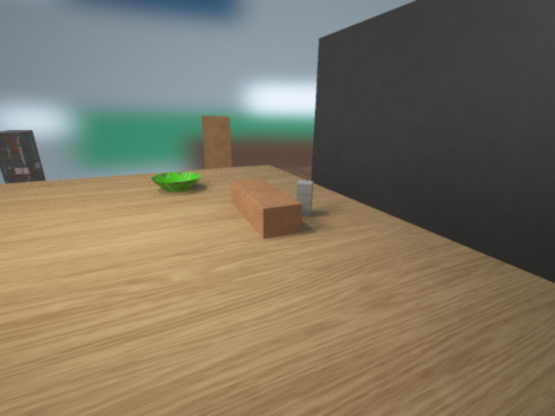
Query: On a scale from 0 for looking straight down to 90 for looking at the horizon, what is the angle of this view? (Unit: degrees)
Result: 71°
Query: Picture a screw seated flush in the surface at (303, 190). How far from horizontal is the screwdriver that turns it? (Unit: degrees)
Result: 0°
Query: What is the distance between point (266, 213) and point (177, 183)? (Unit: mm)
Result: 372 millimeters
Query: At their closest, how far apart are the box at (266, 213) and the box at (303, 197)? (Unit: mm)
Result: 33 millimeters
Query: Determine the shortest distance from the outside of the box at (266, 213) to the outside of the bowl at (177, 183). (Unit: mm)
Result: 149 millimeters
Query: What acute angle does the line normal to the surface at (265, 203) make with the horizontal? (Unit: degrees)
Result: 89°
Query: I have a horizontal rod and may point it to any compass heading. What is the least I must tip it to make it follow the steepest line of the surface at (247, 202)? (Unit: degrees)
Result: 89°
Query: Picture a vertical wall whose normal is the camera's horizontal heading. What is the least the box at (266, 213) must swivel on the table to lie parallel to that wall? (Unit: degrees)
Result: 67°
